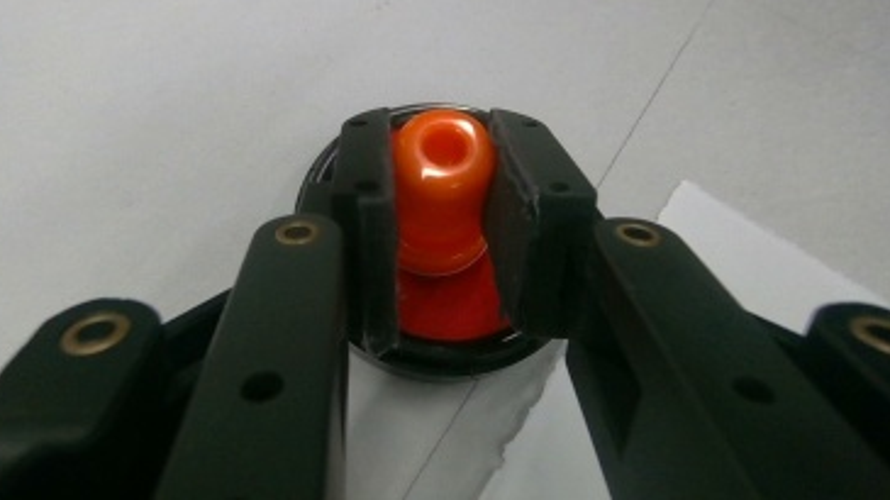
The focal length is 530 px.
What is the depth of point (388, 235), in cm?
8.0
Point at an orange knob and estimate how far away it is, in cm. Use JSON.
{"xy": [442, 150], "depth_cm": 10.5}
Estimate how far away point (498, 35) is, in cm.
16.8
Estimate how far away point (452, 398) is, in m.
0.116
